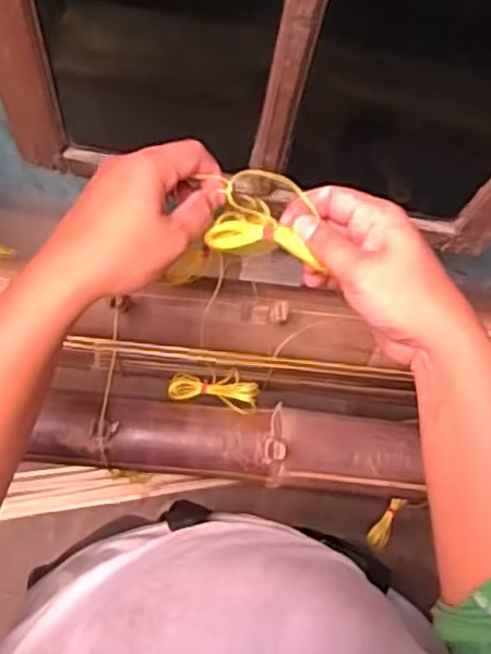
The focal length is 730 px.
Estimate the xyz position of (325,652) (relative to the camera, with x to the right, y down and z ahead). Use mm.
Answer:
(38, 158, 342)

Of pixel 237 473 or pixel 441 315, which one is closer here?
pixel 441 315

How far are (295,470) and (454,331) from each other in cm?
25.2

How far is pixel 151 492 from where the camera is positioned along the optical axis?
4.693 feet

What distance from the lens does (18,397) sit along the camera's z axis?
0.423m

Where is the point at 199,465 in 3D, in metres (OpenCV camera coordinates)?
(-0.042, 0.125, 0.638)

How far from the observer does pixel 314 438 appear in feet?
2.100

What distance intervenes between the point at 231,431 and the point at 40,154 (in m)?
0.460

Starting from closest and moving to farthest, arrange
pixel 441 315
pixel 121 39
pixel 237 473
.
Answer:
pixel 441 315, pixel 237 473, pixel 121 39

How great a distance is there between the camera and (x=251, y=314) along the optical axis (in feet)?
2.152

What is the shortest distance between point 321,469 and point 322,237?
0.246 metres

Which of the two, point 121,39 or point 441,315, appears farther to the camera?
point 121,39

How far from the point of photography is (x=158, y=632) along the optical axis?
1.122 feet

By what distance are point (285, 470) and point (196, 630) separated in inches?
12.05

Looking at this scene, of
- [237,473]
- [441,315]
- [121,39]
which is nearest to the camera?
[441,315]

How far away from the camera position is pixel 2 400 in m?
0.417

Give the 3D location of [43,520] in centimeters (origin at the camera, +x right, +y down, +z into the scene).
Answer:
(-39.3, 37.7, 137.5)

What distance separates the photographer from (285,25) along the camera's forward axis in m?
0.630

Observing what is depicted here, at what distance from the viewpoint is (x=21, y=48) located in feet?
2.377

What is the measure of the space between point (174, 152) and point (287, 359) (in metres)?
0.230

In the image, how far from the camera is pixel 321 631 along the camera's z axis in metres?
0.360

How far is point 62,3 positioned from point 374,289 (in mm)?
650
